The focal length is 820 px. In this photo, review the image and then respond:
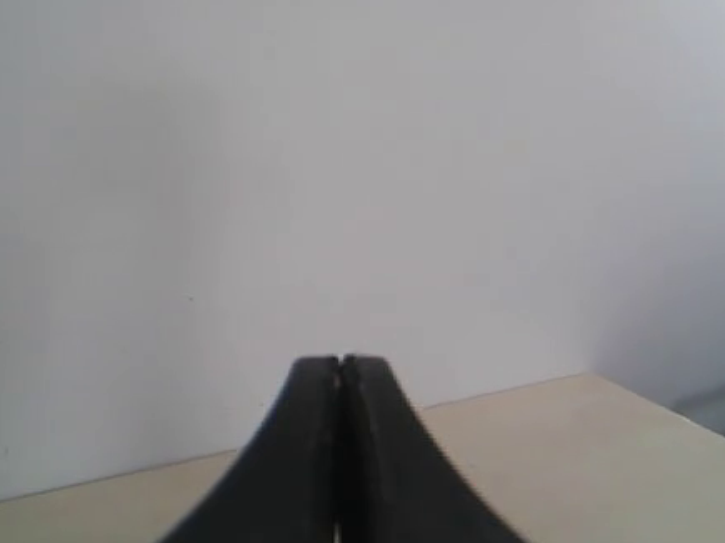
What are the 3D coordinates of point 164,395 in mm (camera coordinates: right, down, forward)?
(-186, 115, 779)

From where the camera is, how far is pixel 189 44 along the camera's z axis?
2.233ft

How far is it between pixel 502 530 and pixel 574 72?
0.968 m

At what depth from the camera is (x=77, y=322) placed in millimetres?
704

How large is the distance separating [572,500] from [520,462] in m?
0.073

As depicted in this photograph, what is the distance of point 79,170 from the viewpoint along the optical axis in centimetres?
66.1

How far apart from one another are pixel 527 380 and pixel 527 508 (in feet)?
1.000

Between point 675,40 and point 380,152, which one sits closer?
point 380,152

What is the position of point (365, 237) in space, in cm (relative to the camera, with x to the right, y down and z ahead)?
(0.3, -3.6, 86.4)

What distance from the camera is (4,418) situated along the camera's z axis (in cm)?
69.4

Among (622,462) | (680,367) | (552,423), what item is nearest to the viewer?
(622,462)

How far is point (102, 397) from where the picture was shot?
74.1 centimetres

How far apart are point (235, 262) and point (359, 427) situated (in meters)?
0.694

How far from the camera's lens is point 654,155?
112.4 centimetres

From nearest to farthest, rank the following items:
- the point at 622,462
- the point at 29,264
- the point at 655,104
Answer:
the point at 29,264, the point at 622,462, the point at 655,104

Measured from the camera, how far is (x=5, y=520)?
695 mm

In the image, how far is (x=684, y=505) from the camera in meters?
0.866

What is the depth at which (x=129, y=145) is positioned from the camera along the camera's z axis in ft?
2.226

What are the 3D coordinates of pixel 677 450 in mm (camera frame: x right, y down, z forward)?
(361, 204, 985)

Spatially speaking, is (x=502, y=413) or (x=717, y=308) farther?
(x=717, y=308)

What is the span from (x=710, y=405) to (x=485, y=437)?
2.144 feet

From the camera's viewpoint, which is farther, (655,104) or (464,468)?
(655,104)
